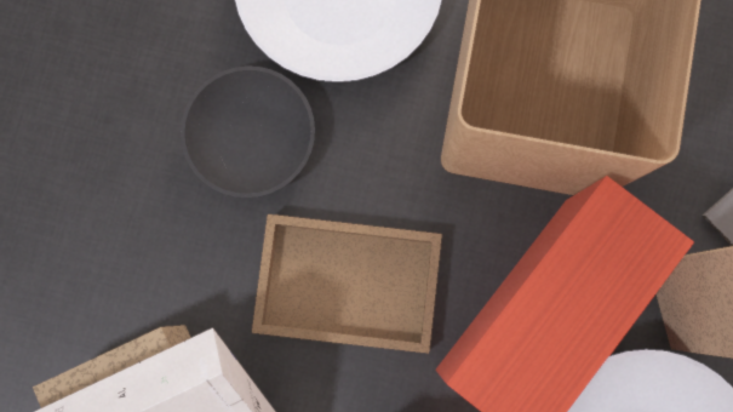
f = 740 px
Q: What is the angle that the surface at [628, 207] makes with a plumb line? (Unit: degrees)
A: 90°.
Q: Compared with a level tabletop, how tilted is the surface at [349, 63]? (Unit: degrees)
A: 34°.
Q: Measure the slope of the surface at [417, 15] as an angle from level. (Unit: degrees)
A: 34°.
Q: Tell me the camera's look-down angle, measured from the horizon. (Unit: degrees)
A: 82°.
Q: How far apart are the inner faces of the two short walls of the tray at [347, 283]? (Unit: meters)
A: 0.113 m.
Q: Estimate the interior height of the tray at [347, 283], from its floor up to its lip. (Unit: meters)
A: 0.013 m.
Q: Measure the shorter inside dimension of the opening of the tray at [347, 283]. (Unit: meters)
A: 0.072 m.
